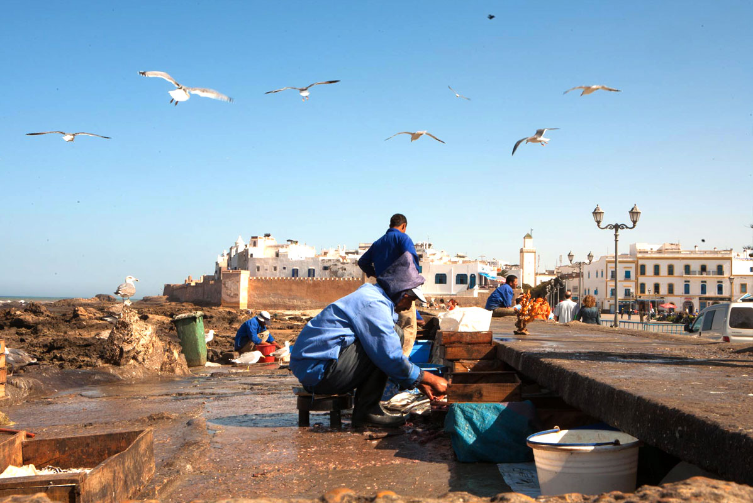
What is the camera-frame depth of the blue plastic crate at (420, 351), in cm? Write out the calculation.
Opposite edges: (420, 340), (420, 363)
Actual size across the line of sight ≈ 29.8 cm
Size in the image = 363 - 340 = 23 px
Focal length ≈ 660 px
Depth = focal length × actual size / size in the image = 660 × 29.8 / 23 = 855.1 cm
